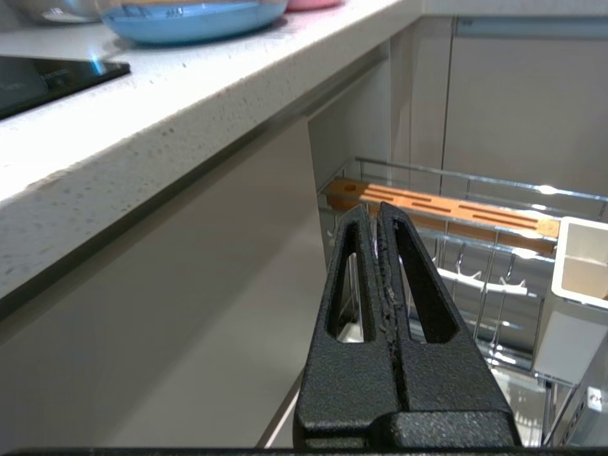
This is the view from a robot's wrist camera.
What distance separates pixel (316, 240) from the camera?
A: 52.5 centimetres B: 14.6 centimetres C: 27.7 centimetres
A
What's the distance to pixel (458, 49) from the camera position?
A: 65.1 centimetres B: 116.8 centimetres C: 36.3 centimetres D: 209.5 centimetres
A
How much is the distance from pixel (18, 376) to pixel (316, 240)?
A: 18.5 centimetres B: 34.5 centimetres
B
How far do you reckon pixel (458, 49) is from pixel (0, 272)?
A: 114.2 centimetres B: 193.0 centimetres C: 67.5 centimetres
C
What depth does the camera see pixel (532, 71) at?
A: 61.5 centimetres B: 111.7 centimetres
A
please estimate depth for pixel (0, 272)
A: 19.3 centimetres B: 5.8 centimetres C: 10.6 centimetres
A
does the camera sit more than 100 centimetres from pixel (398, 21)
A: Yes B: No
B
